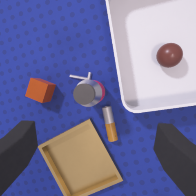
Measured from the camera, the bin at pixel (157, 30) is 294 millimeters away.
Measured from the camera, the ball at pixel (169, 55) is 257 millimeters away.
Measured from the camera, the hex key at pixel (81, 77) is 317 millimeters away.
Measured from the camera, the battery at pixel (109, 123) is 303 millimeters away.
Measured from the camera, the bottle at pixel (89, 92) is 225 millimeters away.
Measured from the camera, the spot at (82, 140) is 329 millimeters away.
